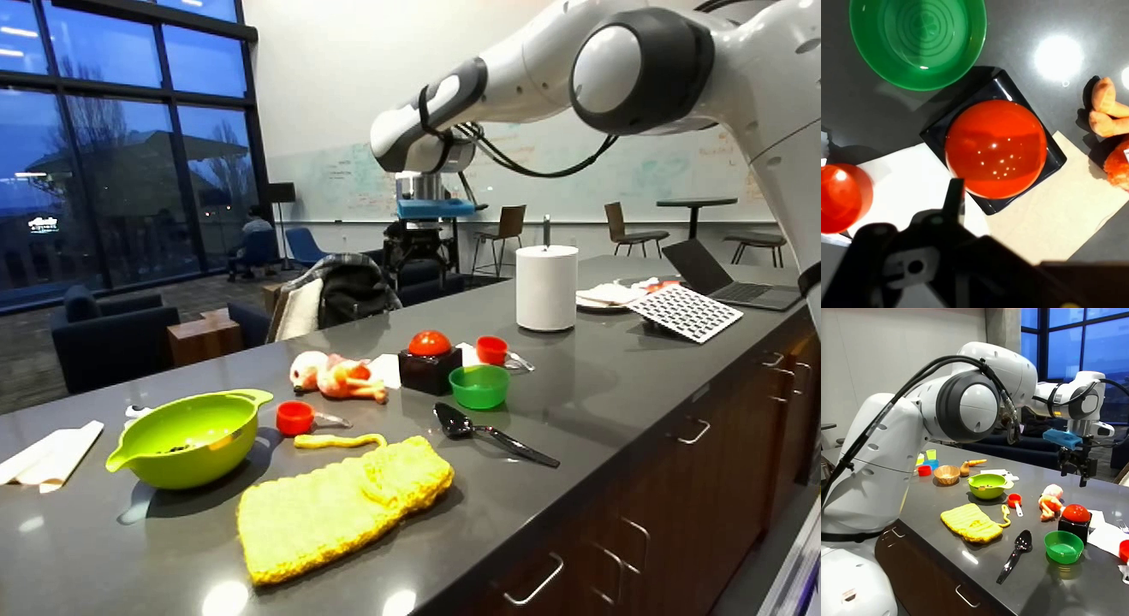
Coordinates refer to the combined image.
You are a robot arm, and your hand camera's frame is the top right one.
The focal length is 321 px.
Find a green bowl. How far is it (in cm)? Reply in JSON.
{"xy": [918, 42], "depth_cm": 33.0}
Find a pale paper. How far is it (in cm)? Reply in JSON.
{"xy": [1035, 224], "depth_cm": 40.8}
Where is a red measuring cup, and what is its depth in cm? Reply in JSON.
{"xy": [834, 196], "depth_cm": 36.9}
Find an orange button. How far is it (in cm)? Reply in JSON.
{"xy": [996, 149], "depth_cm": 25.8}
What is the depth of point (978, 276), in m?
0.086
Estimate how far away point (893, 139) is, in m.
0.366
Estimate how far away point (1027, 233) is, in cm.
41.2
